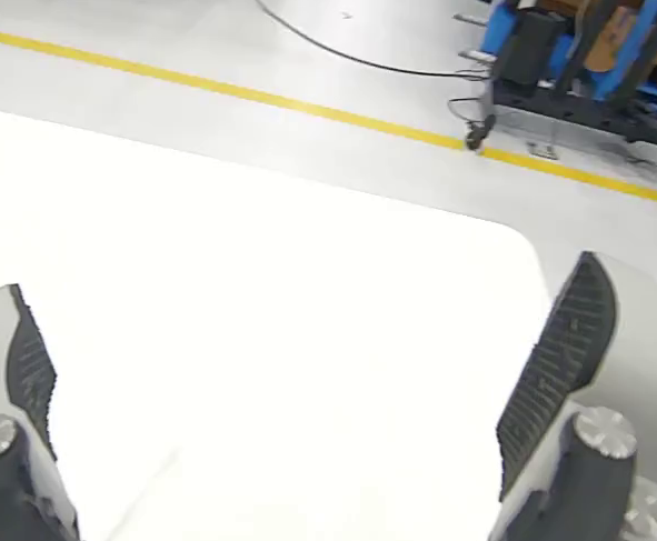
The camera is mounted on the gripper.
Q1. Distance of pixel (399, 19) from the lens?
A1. 3.17 meters

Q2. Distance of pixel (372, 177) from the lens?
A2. 1.89 meters

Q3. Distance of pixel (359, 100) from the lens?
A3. 2.32 meters

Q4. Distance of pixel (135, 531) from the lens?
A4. 0.26 meters

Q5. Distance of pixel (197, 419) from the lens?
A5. 0.31 meters

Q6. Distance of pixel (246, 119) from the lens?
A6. 2.03 meters

